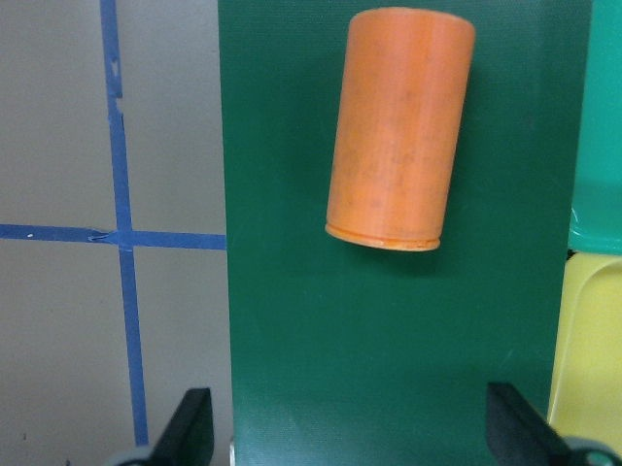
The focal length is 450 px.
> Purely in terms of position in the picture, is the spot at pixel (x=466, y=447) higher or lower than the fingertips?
Lower.
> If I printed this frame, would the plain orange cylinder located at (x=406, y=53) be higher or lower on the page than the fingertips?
Higher.
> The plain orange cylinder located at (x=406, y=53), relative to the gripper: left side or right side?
Right.
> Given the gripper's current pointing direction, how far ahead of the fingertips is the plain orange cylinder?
About 0.5 cm.
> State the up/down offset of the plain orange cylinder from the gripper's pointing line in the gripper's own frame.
Up 11.8 cm.
